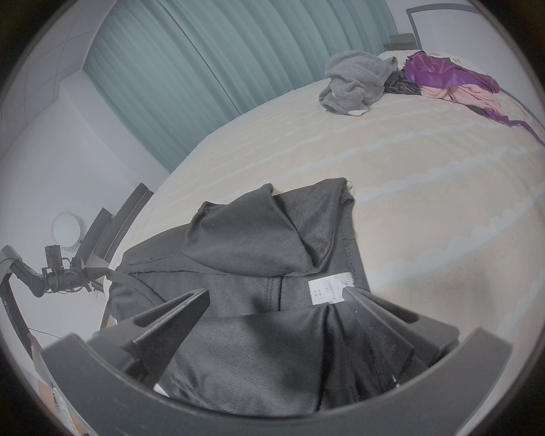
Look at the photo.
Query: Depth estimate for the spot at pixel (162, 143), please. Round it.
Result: Estimated at 69 in.
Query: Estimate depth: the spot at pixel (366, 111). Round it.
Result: Somewhere near 9 in.
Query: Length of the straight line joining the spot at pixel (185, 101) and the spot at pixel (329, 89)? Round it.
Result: My estimate is 69 in.
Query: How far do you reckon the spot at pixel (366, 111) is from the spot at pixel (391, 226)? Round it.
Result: They're about 10 in apart.
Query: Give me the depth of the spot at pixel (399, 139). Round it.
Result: Its depth is about 6 in.
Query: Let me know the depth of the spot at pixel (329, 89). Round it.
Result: It's roughly 12 in from the lens.
